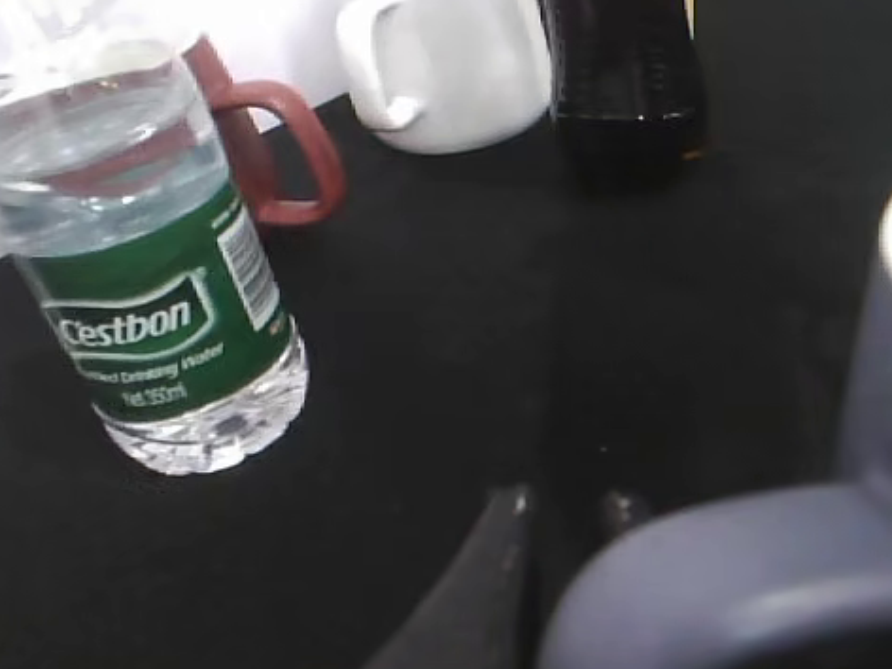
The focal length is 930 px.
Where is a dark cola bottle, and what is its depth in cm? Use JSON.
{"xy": [617, 21], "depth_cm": 33.2}
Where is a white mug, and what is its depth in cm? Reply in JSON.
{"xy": [448, 42], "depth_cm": 39.9}
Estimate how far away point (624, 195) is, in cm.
35.8
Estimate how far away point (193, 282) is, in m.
0.238
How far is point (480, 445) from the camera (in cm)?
25.6
